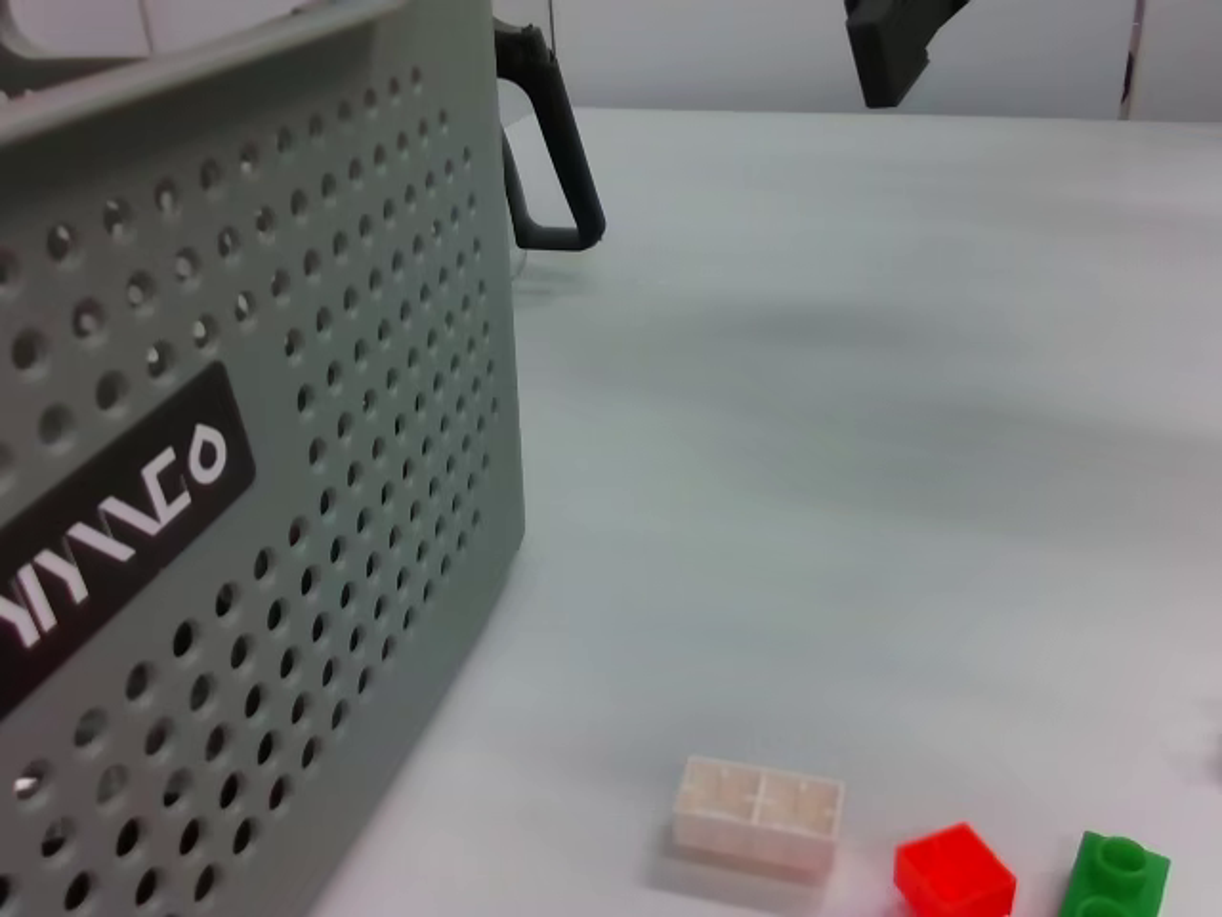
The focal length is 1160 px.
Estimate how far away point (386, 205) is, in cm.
22.4
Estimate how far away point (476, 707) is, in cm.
27.8
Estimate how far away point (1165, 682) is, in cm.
27.4
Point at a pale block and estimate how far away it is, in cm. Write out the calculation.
Location: (762, 816)
Endpoints: (674, 801), (836, 835)
Span in pixels = √((836 - 674)² + (835 - 801)²) = 166 px
True span ≈ 3.2 cm
Depth = focal length · true span / span in pixels = 1160 · 3.2 / 166 = 22.4 cm
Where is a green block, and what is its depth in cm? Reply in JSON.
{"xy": [1117, 877], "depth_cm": 21.2}
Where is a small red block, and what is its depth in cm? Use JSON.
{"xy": [953, 874], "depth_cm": 21.4}
